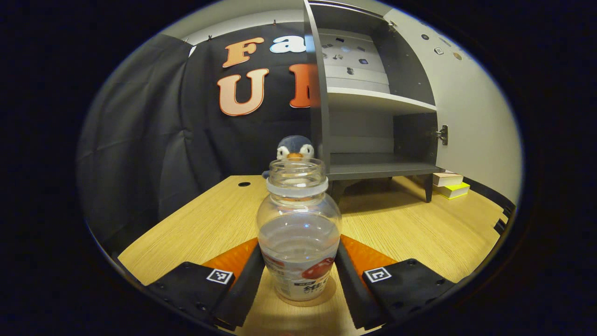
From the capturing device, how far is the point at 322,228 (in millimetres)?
94

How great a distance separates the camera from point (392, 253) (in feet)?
0.66

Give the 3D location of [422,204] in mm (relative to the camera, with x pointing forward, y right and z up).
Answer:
(343, 402, -125)

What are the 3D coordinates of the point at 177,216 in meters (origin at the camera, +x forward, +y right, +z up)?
(0.336, -0.380, -0.166)

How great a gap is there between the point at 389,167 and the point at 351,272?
337 mm

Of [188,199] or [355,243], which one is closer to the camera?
[355,243]

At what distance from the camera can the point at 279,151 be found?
373 mm

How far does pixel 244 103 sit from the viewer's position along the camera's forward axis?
2.248ft

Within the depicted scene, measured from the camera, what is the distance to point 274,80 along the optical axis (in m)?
0.64

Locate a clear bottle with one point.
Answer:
(298, 233)

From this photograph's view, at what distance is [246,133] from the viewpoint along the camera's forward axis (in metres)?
0.73

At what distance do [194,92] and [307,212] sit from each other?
3.412 ft

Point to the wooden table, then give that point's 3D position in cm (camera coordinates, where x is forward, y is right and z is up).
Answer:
(196,224), at (31.4, -27.8, -16.9)

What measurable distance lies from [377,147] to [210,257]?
0.67m

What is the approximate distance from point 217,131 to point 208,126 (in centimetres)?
8.7

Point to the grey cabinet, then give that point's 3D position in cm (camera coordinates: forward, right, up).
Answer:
[373, 100], at (29.8, 18.8, 19.6)

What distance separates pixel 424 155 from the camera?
355mm

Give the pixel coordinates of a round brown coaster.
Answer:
[329,295]

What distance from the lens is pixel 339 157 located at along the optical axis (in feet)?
1.53

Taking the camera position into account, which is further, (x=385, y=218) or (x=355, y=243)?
(x=385, y=218)

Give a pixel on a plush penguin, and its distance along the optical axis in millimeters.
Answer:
[295,147], 359 millimeters
